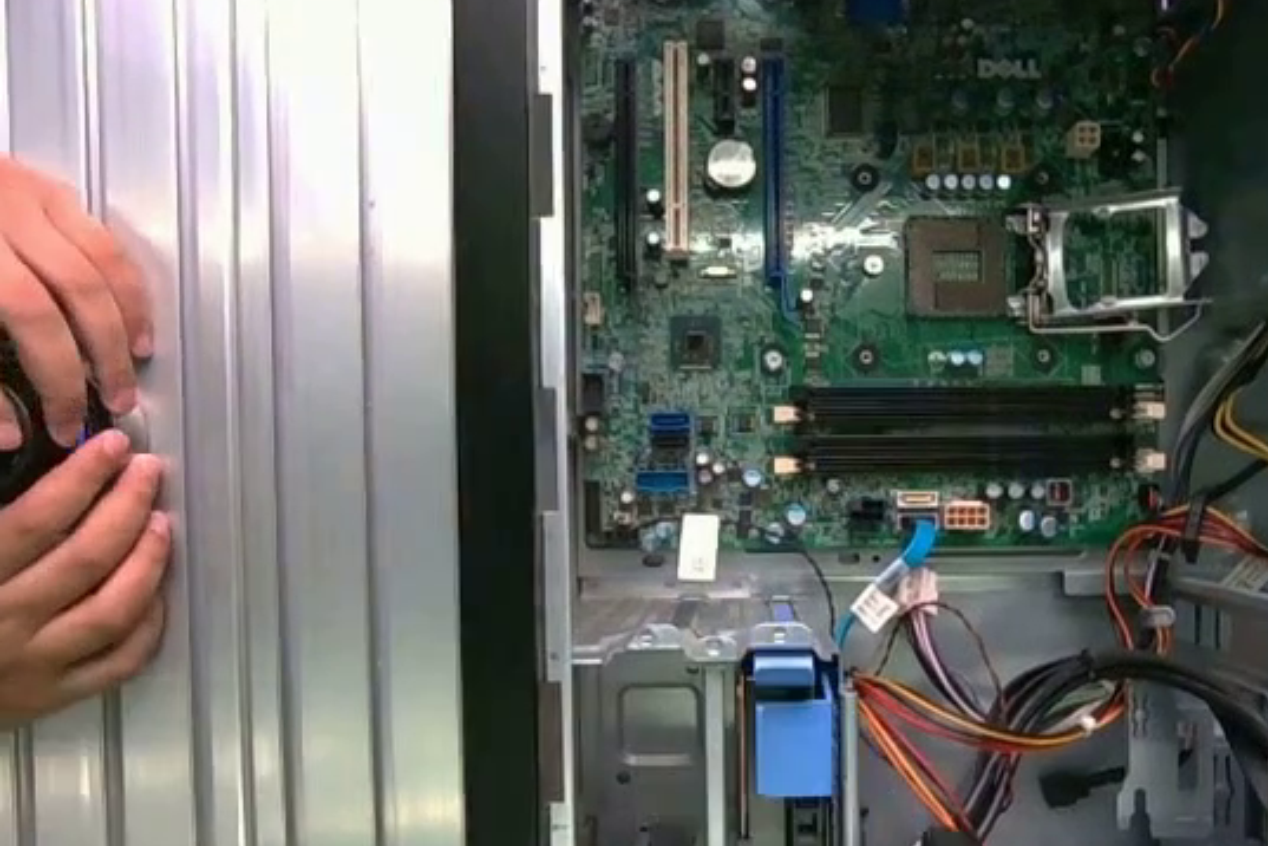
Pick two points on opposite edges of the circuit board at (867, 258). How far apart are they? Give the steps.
Real span: about 22.3 cm
Opposite edges: (867, 20), (867, 547)
Span in pixels = 547 - 20 = 527 px
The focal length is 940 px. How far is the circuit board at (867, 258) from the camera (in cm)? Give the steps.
Depth = focal length * real span / span in pixels = 940 * 22.3 / 527 = 39.8 cm
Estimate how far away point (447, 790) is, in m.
0.416
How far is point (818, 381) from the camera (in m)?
0.395
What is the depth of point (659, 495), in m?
0.393
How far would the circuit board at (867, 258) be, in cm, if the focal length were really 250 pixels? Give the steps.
Depth = focal length * real span / span in pixels = 250 * 22.3 / 527 = 10.6 cm
